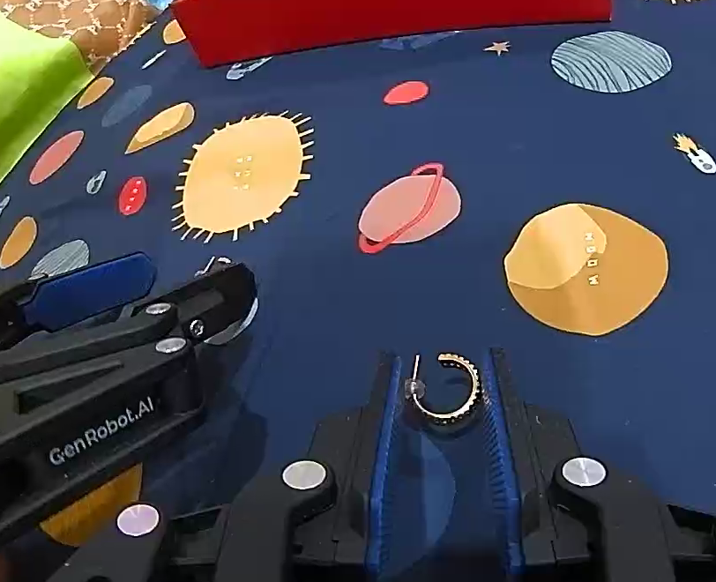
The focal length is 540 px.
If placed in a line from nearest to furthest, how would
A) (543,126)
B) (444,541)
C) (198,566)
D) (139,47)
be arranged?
1. (198,566)
2. (444,541)
3. (543,126)
4. (139,47)

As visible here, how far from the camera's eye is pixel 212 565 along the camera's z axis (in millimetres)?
72

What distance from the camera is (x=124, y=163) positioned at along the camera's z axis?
28.0 centimetres

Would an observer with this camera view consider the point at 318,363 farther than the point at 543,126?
No

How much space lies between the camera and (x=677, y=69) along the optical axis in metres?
0.176

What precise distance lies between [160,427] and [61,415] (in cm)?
2.5

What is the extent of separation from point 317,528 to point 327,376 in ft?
0.268

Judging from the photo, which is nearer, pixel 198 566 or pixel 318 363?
pixel 198 566

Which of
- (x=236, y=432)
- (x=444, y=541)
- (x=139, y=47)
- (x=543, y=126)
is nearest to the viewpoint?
(x=444, y=541)

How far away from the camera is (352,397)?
0.152m

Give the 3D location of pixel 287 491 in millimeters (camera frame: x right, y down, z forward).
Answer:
(-12, 31, 80)

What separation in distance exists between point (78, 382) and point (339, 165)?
13.9 centimetres

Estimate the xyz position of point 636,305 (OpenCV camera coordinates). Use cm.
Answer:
(7.4, 0.5, 13.4)

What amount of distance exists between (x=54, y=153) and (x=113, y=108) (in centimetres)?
5.4

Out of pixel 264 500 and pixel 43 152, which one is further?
pixel 43 152

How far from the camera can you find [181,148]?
0.263m

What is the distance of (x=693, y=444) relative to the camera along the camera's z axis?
0.108m

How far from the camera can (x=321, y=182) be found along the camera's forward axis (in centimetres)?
20.9

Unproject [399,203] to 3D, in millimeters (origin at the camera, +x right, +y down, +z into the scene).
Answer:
(14, -30, 187)

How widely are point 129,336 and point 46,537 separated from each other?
10.8 cm

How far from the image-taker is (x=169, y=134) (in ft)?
0.916

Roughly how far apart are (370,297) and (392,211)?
3.5cm

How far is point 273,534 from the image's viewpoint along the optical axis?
71 mm
